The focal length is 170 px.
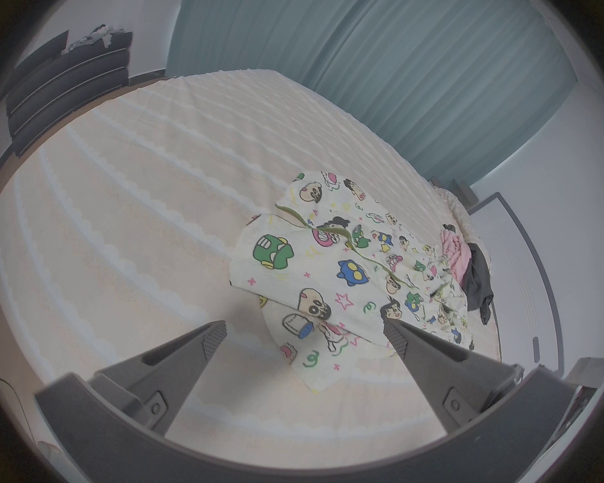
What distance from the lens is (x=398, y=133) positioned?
110.6 cm

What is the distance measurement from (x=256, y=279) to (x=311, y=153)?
326mm

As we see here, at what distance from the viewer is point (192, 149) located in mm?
223

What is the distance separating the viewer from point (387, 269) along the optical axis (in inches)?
11.39

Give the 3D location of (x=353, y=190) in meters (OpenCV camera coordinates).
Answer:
(0.108, -0.108, 0.337)

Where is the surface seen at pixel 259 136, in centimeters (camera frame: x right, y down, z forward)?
(-9.2, -22.4, 31.8)

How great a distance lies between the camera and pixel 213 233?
0.184 meters

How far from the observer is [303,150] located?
1.213 feet

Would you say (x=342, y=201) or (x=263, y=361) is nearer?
(x=263, y=361)

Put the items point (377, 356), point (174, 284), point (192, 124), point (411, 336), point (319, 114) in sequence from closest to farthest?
point (411, 336) < point (174, 284) < point (377, 356) < point (192, 124) < point (319, 114)

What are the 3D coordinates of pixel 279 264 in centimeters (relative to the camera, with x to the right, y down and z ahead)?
(-2.8, 2.8, 20.4)

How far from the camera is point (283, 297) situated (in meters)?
0.185

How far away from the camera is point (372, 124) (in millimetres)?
1114

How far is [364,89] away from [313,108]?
766mm

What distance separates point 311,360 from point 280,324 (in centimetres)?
5.4

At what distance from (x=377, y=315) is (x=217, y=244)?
22.5 centimetres

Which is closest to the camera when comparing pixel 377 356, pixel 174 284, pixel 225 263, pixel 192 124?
pixel 174 284

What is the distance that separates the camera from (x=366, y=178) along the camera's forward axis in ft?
1.500

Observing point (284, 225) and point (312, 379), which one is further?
point (284, 225)

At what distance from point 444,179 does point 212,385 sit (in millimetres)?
2107

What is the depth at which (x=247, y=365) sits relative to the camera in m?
0.135

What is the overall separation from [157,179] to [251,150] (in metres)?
0.172

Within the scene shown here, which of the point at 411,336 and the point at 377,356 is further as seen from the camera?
the point at 377,356
